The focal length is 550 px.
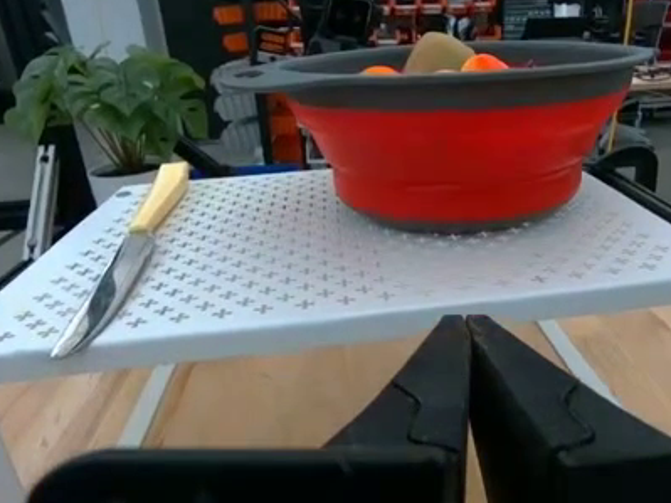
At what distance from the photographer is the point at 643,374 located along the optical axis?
358 mm

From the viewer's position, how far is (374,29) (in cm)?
58.6

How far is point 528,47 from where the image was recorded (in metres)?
0.346

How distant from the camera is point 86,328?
222 mm

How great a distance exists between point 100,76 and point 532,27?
205.2cm

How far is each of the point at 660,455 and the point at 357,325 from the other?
7.02 inches

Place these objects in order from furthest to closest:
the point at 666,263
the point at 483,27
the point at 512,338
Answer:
the point at 483,27 > the point at 666,263 > the point at 512,338

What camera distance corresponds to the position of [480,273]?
0.229 meters

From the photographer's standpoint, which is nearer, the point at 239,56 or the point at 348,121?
the point at 348,121

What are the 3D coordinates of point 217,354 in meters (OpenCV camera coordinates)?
(-0.044, 0.039, 0.215)

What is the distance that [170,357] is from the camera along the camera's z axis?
216mm

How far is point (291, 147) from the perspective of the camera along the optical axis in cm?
282.1

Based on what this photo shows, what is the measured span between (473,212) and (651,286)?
3.33 inches

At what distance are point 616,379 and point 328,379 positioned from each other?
205mm

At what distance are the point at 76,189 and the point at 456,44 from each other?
23.34 inches

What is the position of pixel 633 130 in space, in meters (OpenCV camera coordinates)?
(2.488, -1.014, 4.195)

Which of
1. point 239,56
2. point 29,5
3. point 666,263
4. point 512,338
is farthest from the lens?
point 239,56

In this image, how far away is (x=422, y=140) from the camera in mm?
224

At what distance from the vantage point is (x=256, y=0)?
2614mm

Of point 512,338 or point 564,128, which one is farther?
point 564,128

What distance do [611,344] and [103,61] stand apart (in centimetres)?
56.5

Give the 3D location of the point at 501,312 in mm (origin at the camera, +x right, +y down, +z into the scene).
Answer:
(67, 24, 210)

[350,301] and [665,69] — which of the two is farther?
[665,69]
